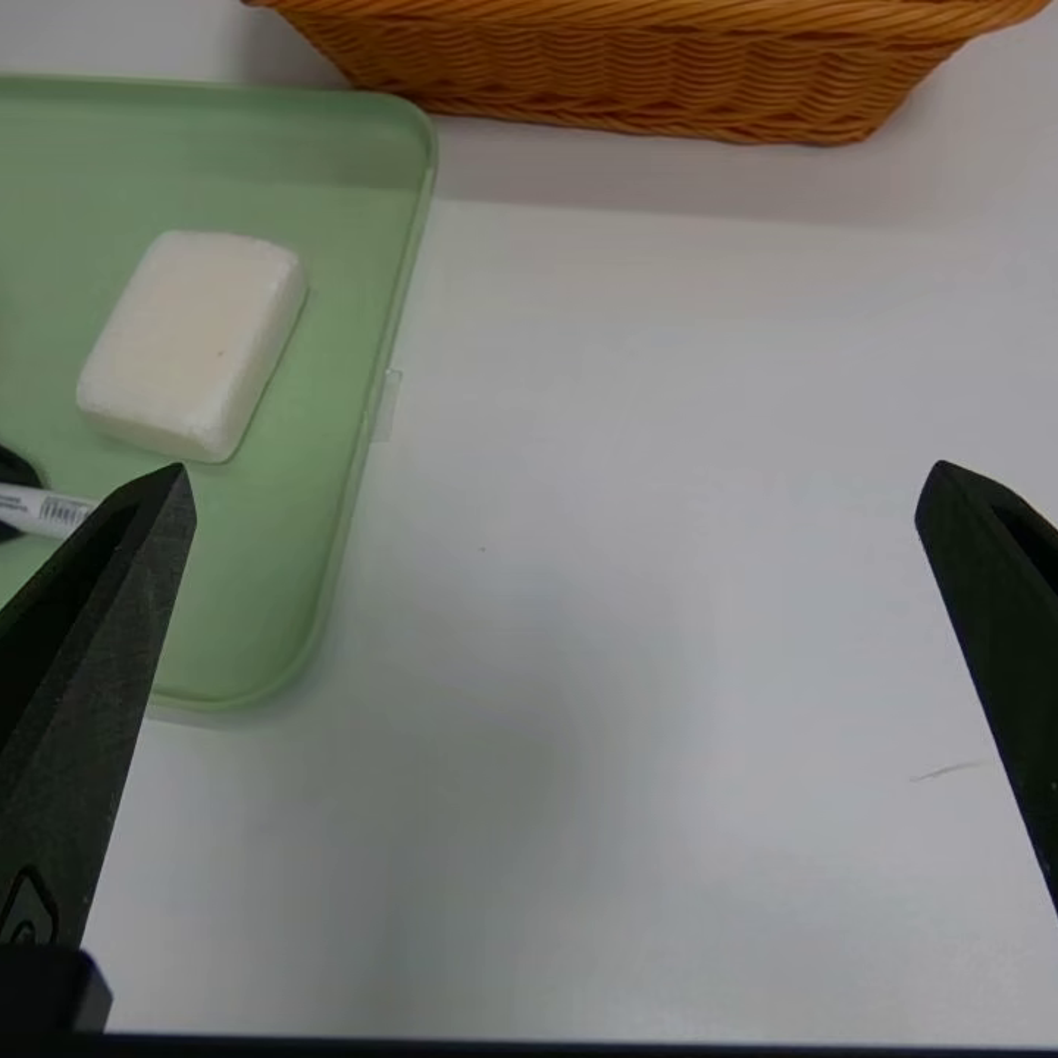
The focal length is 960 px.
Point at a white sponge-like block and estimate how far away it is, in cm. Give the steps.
Pixel: (204, 313)
Opposite edges: (142, 446), (239, 235)
Apparent size = sqrt((239 - 142)**2 + (446 - 235)**2) = 232 px
True size ~ 8.8 cm
Depth = focal length * true size / apparent size = 960 * 8.8 / 232 = 36.4 cm
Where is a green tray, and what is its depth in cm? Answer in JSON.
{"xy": [9, 181], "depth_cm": 41.8}
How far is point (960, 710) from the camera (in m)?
0.292
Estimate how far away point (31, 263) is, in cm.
39.8
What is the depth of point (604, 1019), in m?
0.267
